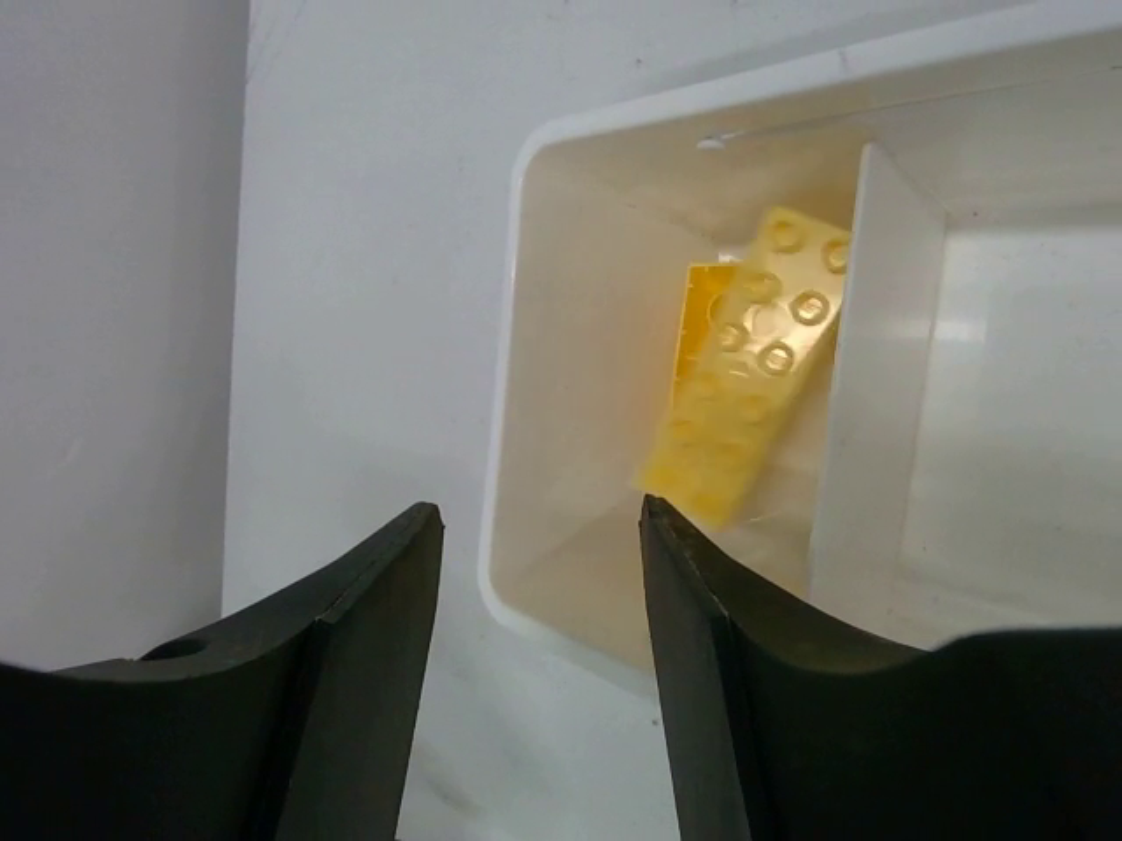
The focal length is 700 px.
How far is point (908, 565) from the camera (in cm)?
20.5
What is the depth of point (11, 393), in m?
0.537
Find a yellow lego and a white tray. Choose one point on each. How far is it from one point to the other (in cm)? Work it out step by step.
Yellow lego: at (774, 328), depth ≈ 20.5 cm
White tray: at (940, 507), depth ≈ 19.9 cm
Difference across the image ≈ 7.0 cm
Depth difference = 20.5 - 19.9 = 0.6 cm
Distance = √(difference across the image² + depth difference²) = √(7.0² + 0.6²) = 7.0 cm
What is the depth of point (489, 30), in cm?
34.8
